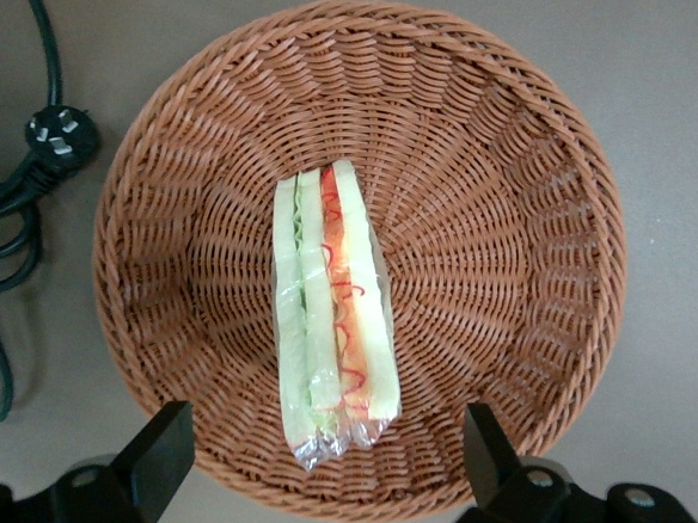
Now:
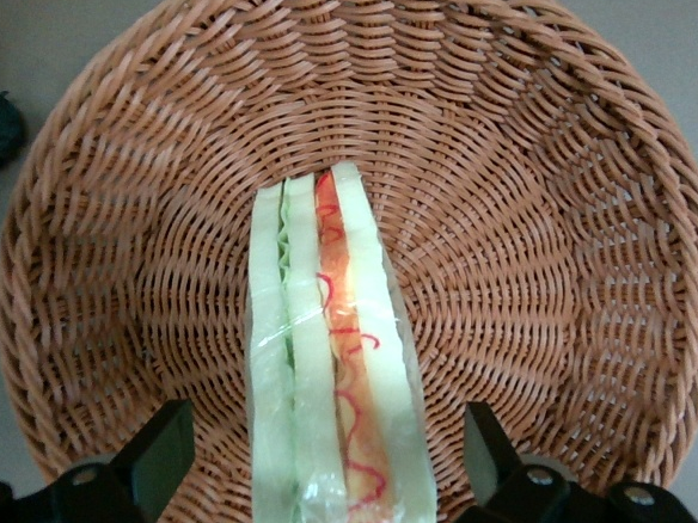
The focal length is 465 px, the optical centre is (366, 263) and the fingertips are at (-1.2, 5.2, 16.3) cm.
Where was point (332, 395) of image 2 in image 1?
[332, 326]
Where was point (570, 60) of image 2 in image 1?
[508, 82]
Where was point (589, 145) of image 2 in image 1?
[530, 143]
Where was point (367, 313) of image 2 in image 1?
[356, 271]
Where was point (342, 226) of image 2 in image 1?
[340, 209]
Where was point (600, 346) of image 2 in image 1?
[545, 299]
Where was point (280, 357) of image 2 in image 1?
[296, 301]
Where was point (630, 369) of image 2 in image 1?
[564, 315]
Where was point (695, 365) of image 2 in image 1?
[605, 310]
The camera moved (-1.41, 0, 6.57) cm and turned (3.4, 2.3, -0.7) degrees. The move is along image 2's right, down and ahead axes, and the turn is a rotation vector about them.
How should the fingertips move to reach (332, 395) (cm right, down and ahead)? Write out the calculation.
Same point in image 1: (332, 326)
Lens distortion: small
Corrected for the turn = (332, 326) rotated by (-3.4, -2.3, 0.7) degrees = (312, 354)
Shift in y = 354 - 395 = -41 px
Pixels from centre = 354 - 263 = 91 px
Depth = (focal length * move down - pixels from centre * move ahead) / shift = (465 * 0 - 91 * 6.57) / (-41) = (0 - 597.87) / (-41) = -597.87 / (-41) = 14.6 cm
Right of the camera = (x - centre x) * depth / focal length = (332 - 366) * 14.6 / 465 = -1.1 cm
Down from the camera = (y - centre y) * depth / focal length = (395 - 263) * 14.6 / 465 = 4.1 cm
Offset = (right, down, depth) - fingertips = (-1.1, 4.1, 14.6) - (-1.2, 5.2, 16.3) = (0.1, -1.1, -1.7) cm
If I closed now, would that point be between the fingertips? maybe
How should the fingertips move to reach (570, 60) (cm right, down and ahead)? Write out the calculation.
Same point in image 1: (508, 82)
Lens distortion: small
Corrected for the turn = (508, 82) rotated by (-3.4, -2.3, 0.7) degrees = (487, 116)
Shift in x = 487 - 570 = -83 px
Pixels from centre = 487 - 366 = 121 px
Depth = (focal length * move right - pixels from centre * move ahead) / shift = (465 * (-1.41) - 121 * 6.57) / (-83) = (-655.65 - 794.97) / (-83) = -1450.62 / (-83) = 17.5 cm
Right of the camera = (x - centre x) * depth / focal length = (570 - 366) * 17.5 / 465 = 7.7 cm
Down from the camera = (y - centre y) * depth / focal length = (60 - 263) * 17.5 / 465 = -7.6 cm
Offset = (right, down, depth) - fingertips = (7.7, -7.6, 17.5) - (-1.2, 5.2, 16.3) = (8.9, -12.8, 1.2) cm
If I closed now, would that point be between the fingertips? no
